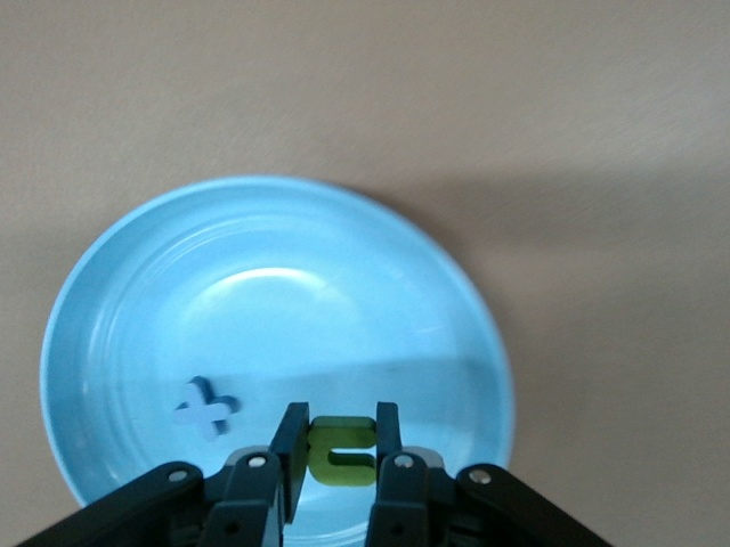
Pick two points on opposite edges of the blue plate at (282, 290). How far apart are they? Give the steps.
Real size ≈ 18.5 cm
Edges: (42, 350), (489, 313)
Size in the image = √((489 - 42)² + (350 - 313)²) = 449 px
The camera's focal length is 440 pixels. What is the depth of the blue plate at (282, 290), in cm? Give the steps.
Depth = focal length · real size / size in the image = 440 · 18.5 / 449 = 18.1 cm
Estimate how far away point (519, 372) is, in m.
0.201
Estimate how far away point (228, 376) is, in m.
0.206
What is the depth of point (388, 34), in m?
0.178
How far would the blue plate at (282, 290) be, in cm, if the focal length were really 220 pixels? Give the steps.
Depth = focal length · real size / size in the image = 220 · 18.5 / 449 = 9.1 cm
